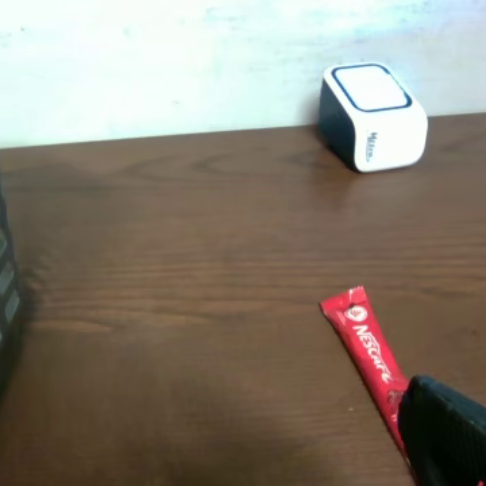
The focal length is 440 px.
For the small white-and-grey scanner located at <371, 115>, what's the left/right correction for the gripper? Right 19.2 cm
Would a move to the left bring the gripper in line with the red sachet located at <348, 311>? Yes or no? No
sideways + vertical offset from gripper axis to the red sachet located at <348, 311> Right 11.5 cm, down 10.8 cm
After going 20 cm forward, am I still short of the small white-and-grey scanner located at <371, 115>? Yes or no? Yes
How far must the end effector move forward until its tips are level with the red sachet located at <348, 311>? About 18.8 cm
